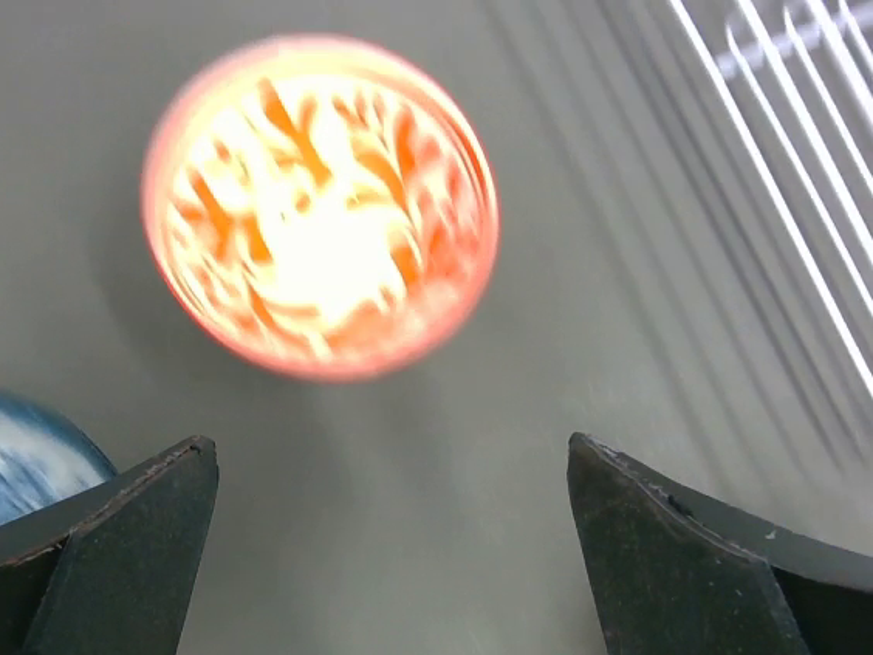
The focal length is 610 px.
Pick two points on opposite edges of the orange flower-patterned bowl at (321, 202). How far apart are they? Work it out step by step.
Actual size ≈ 11.4 cm
Edges: (172, 289), (470, 127)
Apparent size = sqrt((470 - 172)^2 + (289 - 127)^2) = 339 px
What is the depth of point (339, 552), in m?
0.238
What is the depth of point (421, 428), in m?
0.249
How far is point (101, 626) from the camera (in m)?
0.092
